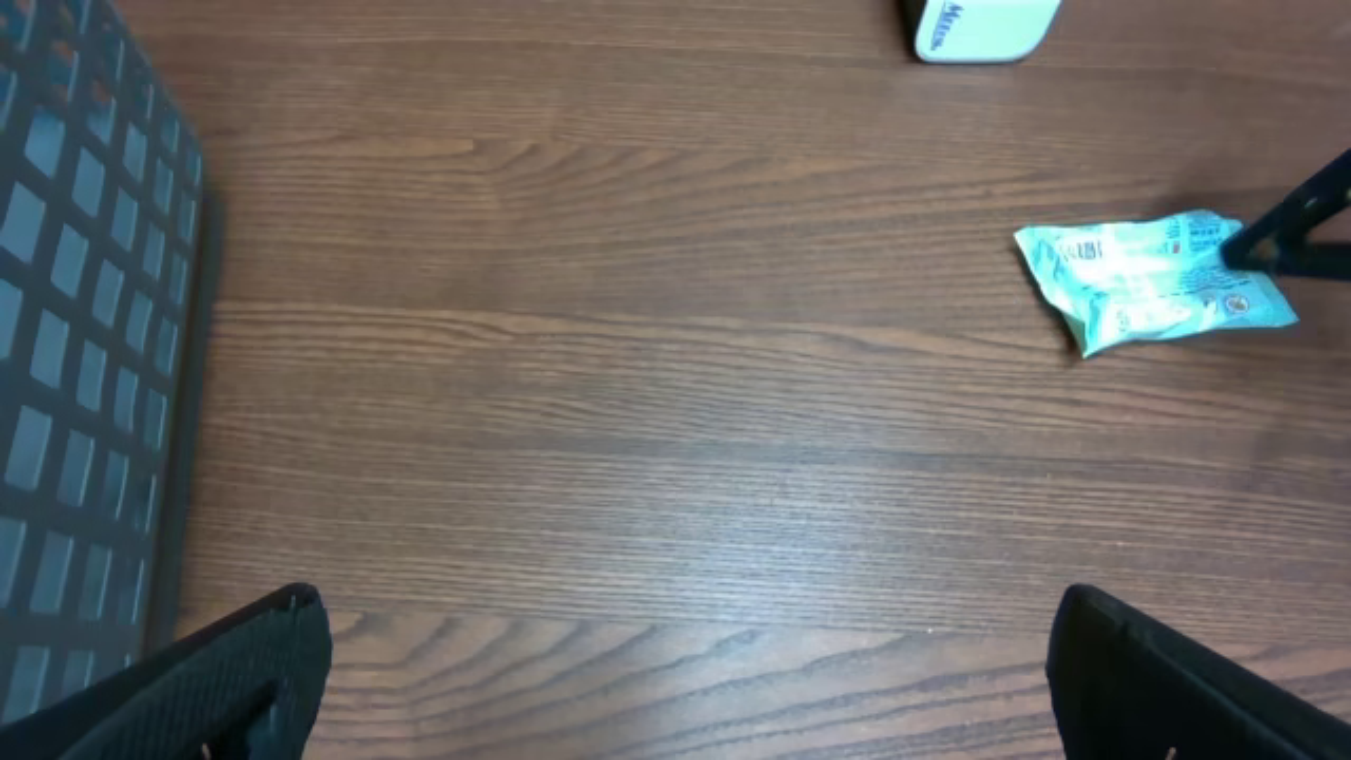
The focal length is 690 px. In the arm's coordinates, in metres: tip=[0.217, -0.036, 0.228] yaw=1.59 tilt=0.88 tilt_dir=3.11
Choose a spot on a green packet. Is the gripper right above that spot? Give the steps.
Green packet: pixel (1136, 281)
Going straight down, the gripper lands at: (642, 669)
Offset right in the image ≈ 0.281 m
Offset up in the image ≈ 0.209 m
Image right, in the arm's axes = (cos(yaw), sin(yaw)) = (cos(1.59), sin(1.59)) = (-0.019, 1.000)
Image up, in the arm's axes = (-sin(yaw), cos(yaw)) = (-1.000, -0.019)
Move = offset right × image right + offset up × image up = 0.281 × (-0.019, 1.000) + 0.209 × (-1.000, -0.019) = (-0.214, 0.277) m
New position = tip + move = (0.217, -0.036) + (-0.214, 0.277) = (0.003, 0.241) m
Distance to move = √((-0.214)² + 0.277²) = 0.350 m
Lined up (within 0.02 m)? 0.350 ≥ 0.02, so no
